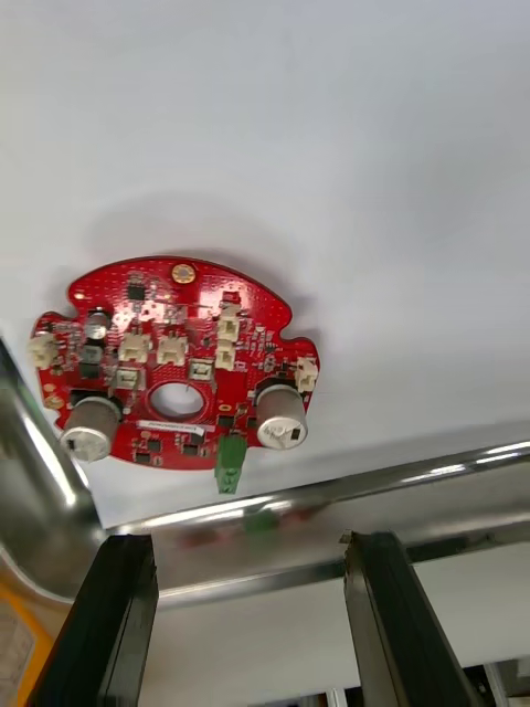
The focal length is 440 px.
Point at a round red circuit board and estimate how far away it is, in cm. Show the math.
Pixel: (178, 369)
Opposite edges: (31, 336), (311, 399)
Size in the image = sqrt((311 - 31)**2 + (399 - 336)**2) = 287 px
Physical size ~ 9.1 cm
Depth = focal length * physical size / size in the image = 440 * 9.1 / 287 = 14.0 cm
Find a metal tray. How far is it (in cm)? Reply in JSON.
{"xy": [363, 487], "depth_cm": 17.2}
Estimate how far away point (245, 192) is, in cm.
12.7
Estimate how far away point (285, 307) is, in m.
0.130
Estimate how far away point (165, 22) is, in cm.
10.9
